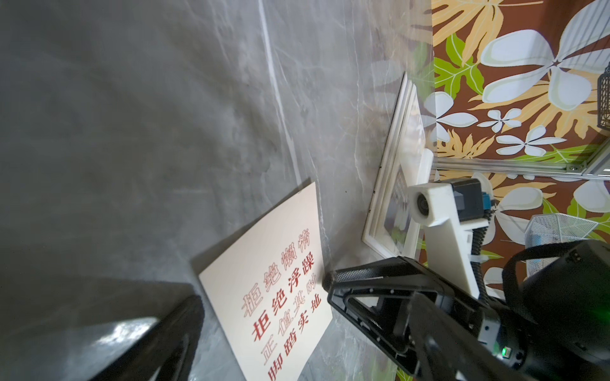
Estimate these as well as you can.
- For my depth test, please say which of point <51, 255> and point <194, 12> is the farther object.
- point <194, 12>
- Point <94, 140>: more than 3 centimeters from the lens or not?
- yes
- How far does the camera sit from point <93, 310>? In centimetres, please.
- 7.0 centimeters
- For the log: distance between point <463, 52> and point <475, 199>? In centimetres, please.
- 49.8 centimeters
- Please identify which of point <475, 199> and point <463, 52> is nearest the camera.
- point <475, 199>
